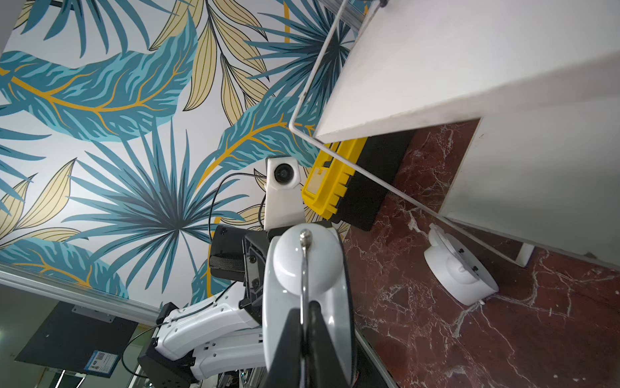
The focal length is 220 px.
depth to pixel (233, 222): 68.1 centimetres
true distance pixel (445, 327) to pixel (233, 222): 56.1 centimetres
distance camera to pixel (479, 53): 7.0 centimetres
